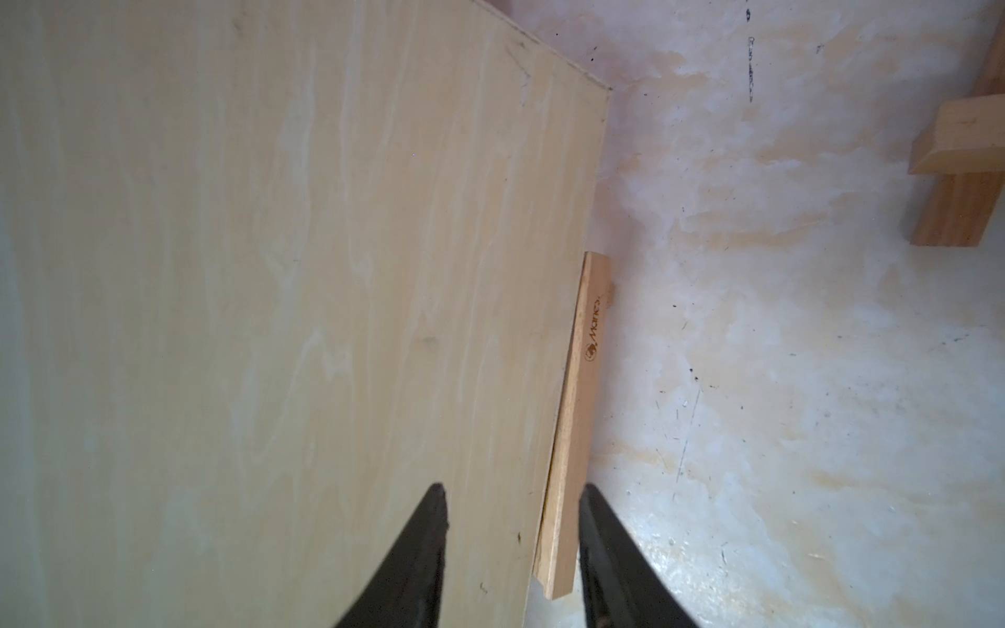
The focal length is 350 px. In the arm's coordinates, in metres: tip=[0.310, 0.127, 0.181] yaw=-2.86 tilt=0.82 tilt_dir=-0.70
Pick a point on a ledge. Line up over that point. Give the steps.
Ledge: pixel (576, 425)
Spot straight below the gripper: (637, 433)
Gap right in the picture ≈ -0.027 m
Gap up in the picture ≈ 0.007 m
Picture right, in the arm's axes = (cos(yaw), sin(yaw)) = (cos(-2.86), sin(-2.86)) = (-0.961, -0.278)
Picture up, in the arm's axes = (-sin(yaw), cos(yaw)) = (0.278, -0.961)
Move = gap right × picture right + gap up × picture up = -0.027 × (-0.961, -0.278) + 0.007 × (0.278, -0.961) = (0.028, 0.001) m
New position = tip + move = (0.310, 0.127) + (0.028, 0.001) = (0.338, 0.128) m
Distance to move = √(0.028² + 0.001²) = 0.028 m
Lined up before the move (within 0.02 m)? 0.028 ≥ 0.02, so no
